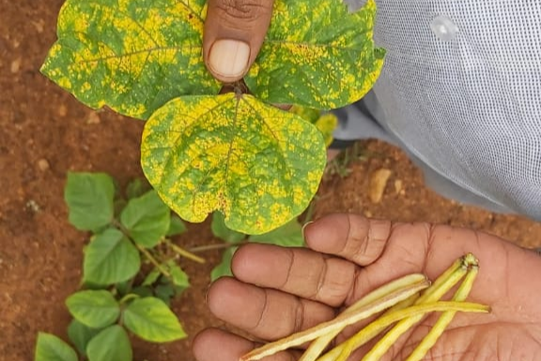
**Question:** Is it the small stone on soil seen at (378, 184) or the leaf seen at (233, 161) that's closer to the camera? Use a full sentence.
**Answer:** Of the small stone on soil seen at (378, 184) and the leaf seen at (233, 161), the lower depth value goes to the leaf.

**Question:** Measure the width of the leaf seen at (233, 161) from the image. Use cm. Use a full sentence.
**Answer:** The leaf seen at (233, 161) is roughly 6.7 cm across.

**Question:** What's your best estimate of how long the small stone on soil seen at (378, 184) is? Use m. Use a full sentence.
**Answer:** The longest measurement of the small stone on soil seen at (378, 184) is around 0.025 m.

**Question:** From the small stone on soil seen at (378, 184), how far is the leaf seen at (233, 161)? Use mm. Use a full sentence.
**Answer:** The distance of the small stone on soil seen at (378, 184) from the leaf seen at (233, 161) is about 333 mm.

